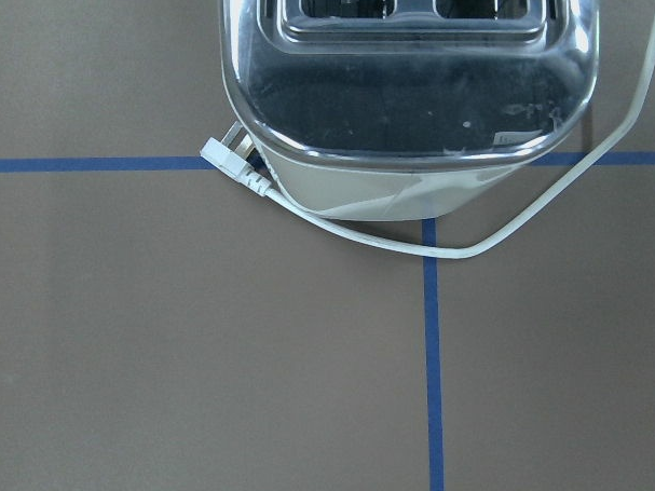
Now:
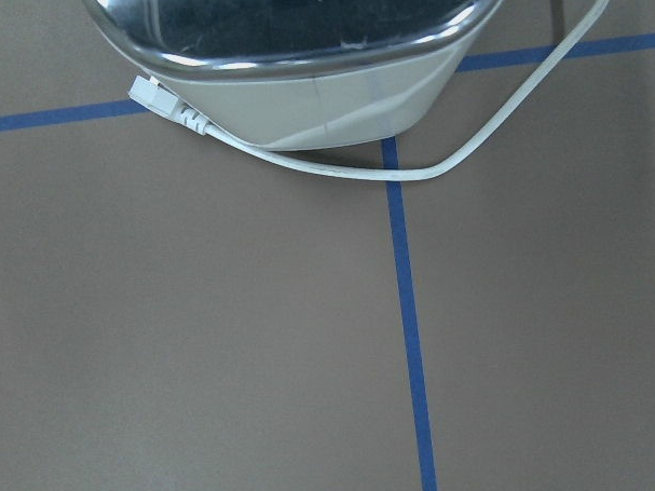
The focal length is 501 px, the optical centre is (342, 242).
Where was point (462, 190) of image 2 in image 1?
[492, 272]
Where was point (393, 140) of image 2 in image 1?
[433, 221]
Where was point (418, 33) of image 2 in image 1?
[507, 149]
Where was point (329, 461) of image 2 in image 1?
out of view
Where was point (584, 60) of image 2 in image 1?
[609, 168]
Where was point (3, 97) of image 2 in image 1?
[79, 140]
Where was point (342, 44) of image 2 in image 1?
[444, 150]
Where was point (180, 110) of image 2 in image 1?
[246, 173]
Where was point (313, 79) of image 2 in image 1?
[409, 174]
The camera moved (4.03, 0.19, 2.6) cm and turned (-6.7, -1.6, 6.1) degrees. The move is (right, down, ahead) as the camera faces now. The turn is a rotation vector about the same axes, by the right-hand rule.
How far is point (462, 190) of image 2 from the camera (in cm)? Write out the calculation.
Match in image 1: (492, 272)
Lens distortion: small
Without the rotation = (492, 272) rotated by (6.7, 1.6, -6.1) degrees = (507, 196)
Shift in x = 507 - 462 = 45 px
Pixels from centre = 507 - 342 = 165 px
Depth = (focal length * move right - pixels from centre * move ahead) / shift = (501 * 4.03 - 165 * 2.6) / 45 = (2019.03 - 429) / 45 = 1590.03 / 45 = 35.3 cm
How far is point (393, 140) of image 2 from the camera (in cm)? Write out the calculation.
Match in image 1: (433, 221)
Lens distortion: small
Without the rotation = (433, 221) rotated by (6.7, 1.6, -6.1) degrees = (443, 151)
Shift in x = 443 - 393 = 50 px
Pixels from centre = 443 - 342 = 101 px
Depth = (focal length * move right - pixels from centre * move ahead) / shift = (501 * 4.03 - 101 * 2.6) / 50 = (2019.03 - 262.6) / 50 = 1756.43 / 50 = 35.1 cm
